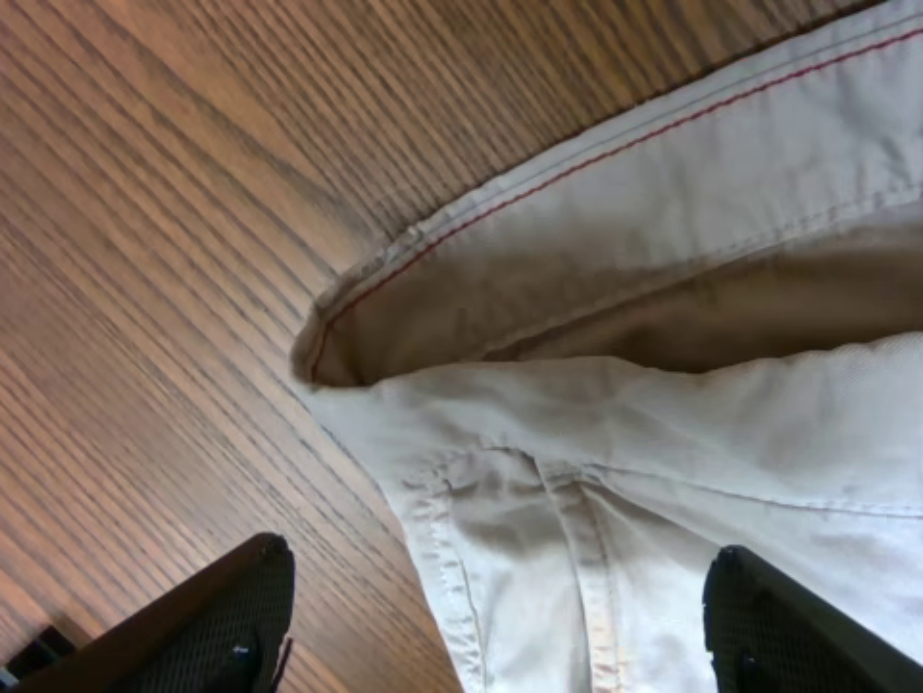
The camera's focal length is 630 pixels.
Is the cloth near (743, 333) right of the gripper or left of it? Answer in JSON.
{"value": "right"}
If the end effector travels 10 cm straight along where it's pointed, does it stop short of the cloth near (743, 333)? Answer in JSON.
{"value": false}
